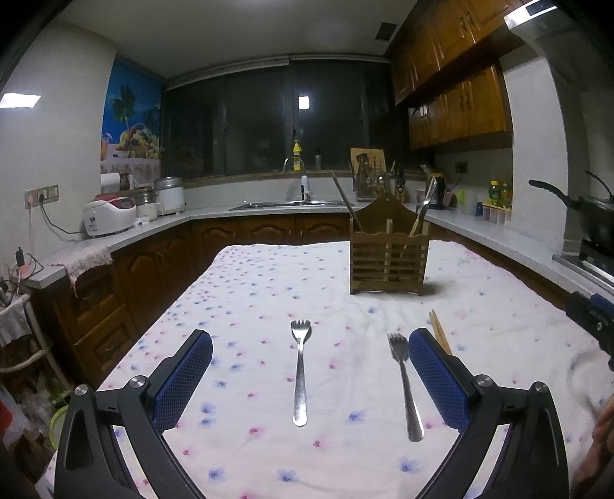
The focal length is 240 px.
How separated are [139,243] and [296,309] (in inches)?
39.64

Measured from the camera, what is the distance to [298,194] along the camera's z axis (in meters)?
1.99

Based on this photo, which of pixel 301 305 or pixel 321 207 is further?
pixel 321 207

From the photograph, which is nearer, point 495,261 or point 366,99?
point 495,261

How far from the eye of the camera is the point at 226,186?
1982 millimetres

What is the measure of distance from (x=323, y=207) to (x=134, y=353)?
4.345 ft

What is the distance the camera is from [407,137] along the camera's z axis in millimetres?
1984

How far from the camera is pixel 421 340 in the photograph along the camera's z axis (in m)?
0.09

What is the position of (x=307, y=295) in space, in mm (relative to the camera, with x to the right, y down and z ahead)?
(1, 87, 444)

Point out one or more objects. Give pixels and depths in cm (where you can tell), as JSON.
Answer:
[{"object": "flowered tablecloth", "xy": [249, 292], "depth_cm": 46.3}, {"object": "wooden utensil holder", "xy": [388, 261], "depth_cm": 42.6}, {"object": "rice cooker", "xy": [110, 218], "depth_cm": 95.5}, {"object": "sink", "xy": [288, 204]}]

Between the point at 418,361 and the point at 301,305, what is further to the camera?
the point at 301,305

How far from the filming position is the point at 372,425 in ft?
0.57

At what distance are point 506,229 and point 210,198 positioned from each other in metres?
2.18

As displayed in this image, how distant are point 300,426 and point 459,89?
167.6cm

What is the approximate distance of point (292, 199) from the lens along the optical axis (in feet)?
6.55

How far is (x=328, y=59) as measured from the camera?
1.78 meters

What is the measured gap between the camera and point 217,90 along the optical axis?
1887mm

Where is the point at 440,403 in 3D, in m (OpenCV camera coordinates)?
(0.050, 0.056, 0.064)
